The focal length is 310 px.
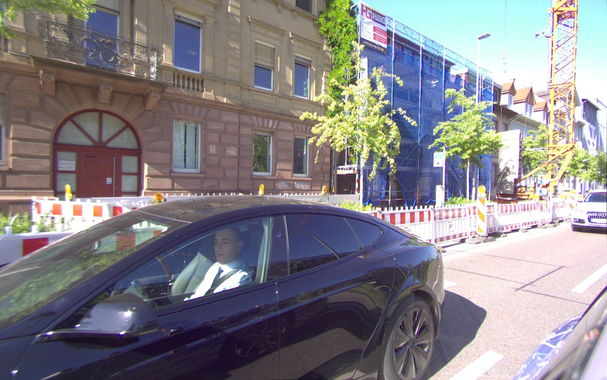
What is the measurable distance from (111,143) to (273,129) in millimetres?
6231

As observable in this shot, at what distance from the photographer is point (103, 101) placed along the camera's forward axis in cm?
980

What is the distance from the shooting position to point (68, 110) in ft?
30.6

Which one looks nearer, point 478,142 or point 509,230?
point 509,230

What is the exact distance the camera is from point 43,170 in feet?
29.5

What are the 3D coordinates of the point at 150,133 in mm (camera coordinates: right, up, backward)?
(-5047, 1734, -10629)

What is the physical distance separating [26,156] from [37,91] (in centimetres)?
180

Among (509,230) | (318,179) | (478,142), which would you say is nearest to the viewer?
(509,230)

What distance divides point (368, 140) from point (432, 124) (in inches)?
375

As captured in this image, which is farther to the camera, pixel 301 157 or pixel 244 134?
pixel 301 157

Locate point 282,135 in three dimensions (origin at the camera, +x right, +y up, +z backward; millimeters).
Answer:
(-749, 2205, -14037)

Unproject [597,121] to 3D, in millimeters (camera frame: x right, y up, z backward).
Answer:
(48813, 10265, -51486)

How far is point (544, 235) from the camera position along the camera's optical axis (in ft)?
34.6

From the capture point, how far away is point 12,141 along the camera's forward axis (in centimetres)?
856

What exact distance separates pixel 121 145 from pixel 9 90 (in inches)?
122

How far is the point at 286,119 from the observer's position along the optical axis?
557 inches

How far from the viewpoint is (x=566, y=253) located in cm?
743

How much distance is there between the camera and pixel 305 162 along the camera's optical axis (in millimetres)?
15570

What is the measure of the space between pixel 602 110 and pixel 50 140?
76.0 meters

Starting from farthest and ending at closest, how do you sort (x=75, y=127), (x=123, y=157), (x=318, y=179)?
(x=318, y=179), (x=123, y=157), (x=75, y=127)

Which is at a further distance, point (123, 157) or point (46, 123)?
point (123, 157)

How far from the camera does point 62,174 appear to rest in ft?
32.4

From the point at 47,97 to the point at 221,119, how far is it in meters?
5.30
